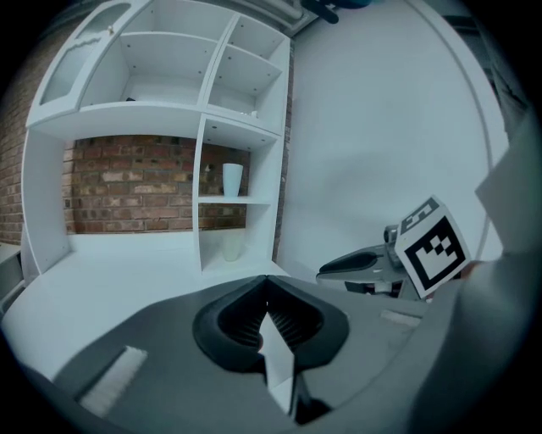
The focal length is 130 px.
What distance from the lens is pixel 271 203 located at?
49.4cm

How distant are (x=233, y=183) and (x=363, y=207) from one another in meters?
0.585

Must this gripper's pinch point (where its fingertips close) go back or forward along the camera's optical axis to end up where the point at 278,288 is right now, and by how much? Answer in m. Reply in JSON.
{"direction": "back", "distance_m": 0.022}

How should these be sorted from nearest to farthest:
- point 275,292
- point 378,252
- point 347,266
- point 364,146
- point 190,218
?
1. point 275,292
2. point 378,252
3. point 347,266
4. point 364,146
5. point 190,218

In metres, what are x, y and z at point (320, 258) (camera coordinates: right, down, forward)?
(0.303, 0.255, 0.718)

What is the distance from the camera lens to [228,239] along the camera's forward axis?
457 mm

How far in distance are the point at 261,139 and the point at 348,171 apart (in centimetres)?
44.7

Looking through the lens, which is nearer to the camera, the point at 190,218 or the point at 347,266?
the point at 347,266

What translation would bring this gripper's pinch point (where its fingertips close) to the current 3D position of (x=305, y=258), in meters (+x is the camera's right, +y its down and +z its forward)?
(0.228, 0.231, 0.706)

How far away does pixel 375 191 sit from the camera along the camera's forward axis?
46.8 cm

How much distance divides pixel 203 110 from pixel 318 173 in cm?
64.1

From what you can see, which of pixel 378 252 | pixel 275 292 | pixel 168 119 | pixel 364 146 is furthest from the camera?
pixel 364 146

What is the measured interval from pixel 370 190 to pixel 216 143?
2.391ft

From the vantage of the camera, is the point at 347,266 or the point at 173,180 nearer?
the point at 347,266

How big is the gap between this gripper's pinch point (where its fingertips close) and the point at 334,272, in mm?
104

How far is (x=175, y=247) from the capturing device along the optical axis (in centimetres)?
51.7

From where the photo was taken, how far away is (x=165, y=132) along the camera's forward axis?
0.383 metres

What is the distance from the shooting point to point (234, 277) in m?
0.403

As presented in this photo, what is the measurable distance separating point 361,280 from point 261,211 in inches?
18.36

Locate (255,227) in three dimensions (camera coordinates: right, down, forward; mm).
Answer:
(-71, 57, 610)

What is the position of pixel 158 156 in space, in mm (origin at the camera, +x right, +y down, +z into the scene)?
(-531, -284, 464)

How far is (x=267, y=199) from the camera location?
0.496m

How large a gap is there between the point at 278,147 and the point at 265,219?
29.7 centimetres

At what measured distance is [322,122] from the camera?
2.112 ft

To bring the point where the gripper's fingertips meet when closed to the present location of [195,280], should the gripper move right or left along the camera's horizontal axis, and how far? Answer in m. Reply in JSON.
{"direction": "left", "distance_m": 0.249}

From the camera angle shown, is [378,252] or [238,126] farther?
[238,126]

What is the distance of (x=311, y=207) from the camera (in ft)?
2.516
